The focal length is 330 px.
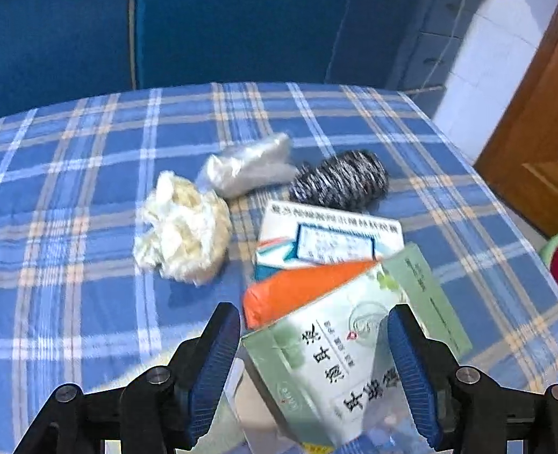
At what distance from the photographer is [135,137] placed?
0.264 meters

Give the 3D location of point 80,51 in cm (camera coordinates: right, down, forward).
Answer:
(-30.2, -25.4, 37.8)

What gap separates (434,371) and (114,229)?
19.9cm

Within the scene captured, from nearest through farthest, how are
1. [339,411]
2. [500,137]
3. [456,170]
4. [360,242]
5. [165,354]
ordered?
[339,411]
[165,354]
[360,242]
[456,170]
[500,137]

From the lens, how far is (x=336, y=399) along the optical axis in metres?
0.105

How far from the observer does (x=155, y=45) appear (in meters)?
0.453

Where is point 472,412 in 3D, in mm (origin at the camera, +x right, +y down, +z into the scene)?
(42, 42, 56)

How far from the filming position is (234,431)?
5.32 inches

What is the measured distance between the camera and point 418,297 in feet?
0.419

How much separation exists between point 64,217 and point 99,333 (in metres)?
0.095

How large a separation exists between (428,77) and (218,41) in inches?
35.47

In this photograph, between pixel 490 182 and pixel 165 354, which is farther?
pixel 490 182

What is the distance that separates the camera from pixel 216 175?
0.650 ft

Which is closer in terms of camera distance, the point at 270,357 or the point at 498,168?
the point at 270,357

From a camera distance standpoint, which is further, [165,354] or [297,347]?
[165,354]

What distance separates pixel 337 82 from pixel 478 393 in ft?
2.820

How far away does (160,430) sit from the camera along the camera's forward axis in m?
0.058

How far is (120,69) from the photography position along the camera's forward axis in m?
0.444

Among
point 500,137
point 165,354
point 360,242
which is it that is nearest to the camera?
point 165,354

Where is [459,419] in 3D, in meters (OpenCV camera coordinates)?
(0.040, 0.045, 0.059)

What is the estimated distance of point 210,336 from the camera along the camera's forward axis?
9.7 cm

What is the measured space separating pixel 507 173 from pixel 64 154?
1.417 meters

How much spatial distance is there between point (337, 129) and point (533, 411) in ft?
0.952
